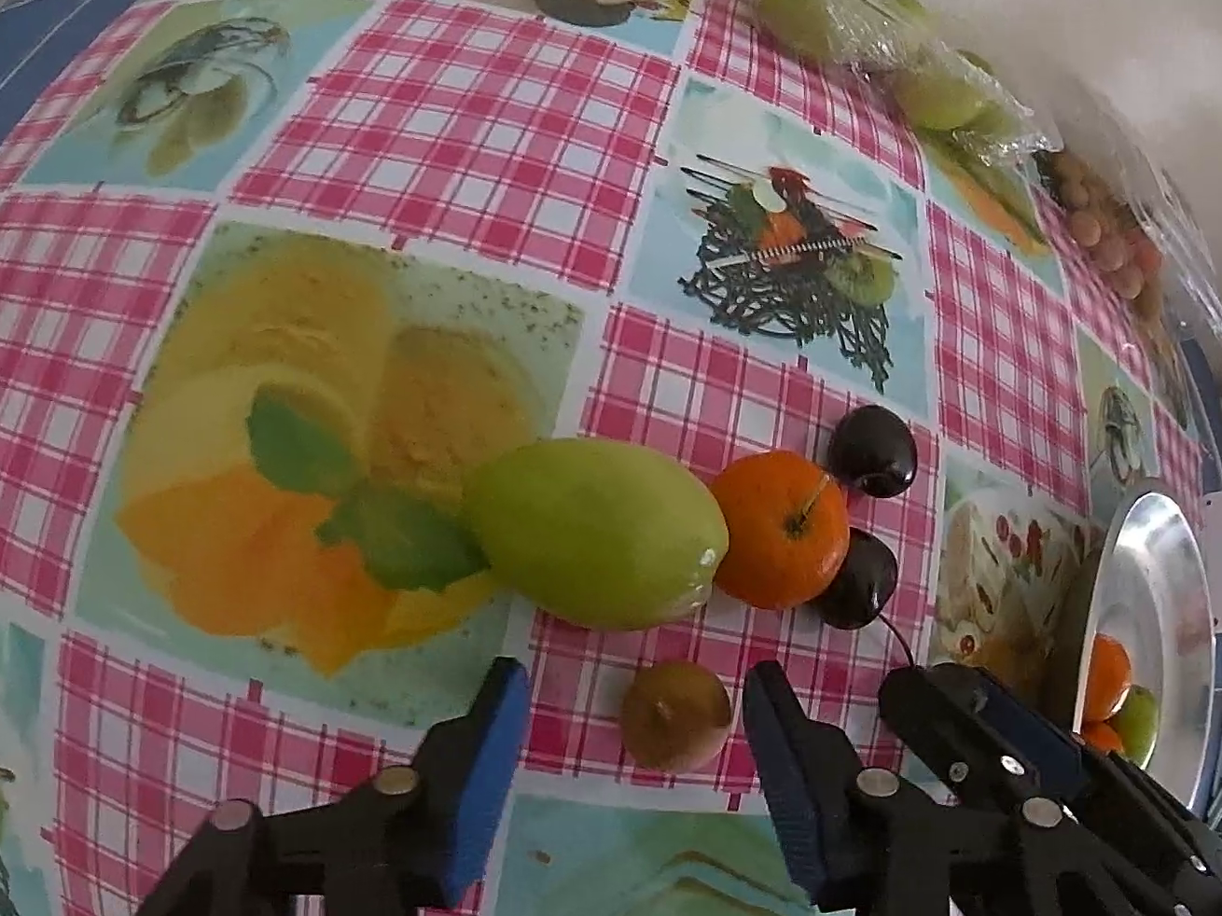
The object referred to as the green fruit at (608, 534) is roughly 5 centimetres long.
